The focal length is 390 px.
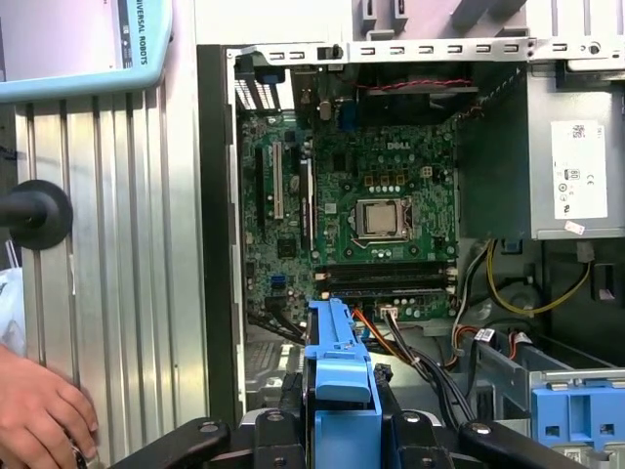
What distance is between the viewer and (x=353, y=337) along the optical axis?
0.599ft

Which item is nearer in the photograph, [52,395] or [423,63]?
[423,63]

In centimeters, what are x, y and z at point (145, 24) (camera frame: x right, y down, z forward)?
(-18.2, -23.3, 41.5)

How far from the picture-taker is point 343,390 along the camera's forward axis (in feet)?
0.40

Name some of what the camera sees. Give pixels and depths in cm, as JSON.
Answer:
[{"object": "blue carrier", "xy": [337, 366], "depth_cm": 13.2}, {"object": "motherboard", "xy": [376, 209], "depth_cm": 43.9}]

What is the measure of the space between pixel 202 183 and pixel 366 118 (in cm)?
17.1

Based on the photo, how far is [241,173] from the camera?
44.1 centimetres

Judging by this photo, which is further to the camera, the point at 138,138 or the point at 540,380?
the point at 138,138

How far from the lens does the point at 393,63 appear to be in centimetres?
29.0

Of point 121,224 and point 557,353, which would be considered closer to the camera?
point 557,353

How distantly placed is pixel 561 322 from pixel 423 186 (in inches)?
8.33

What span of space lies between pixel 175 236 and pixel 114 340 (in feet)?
0.47

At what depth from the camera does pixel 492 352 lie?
0.35 m

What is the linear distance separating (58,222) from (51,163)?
0.07 m

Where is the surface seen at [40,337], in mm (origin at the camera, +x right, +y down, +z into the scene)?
(-330, 119, 463)

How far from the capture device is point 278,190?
0.43 m

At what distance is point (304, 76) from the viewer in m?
0.33

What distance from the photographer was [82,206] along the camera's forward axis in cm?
45.8
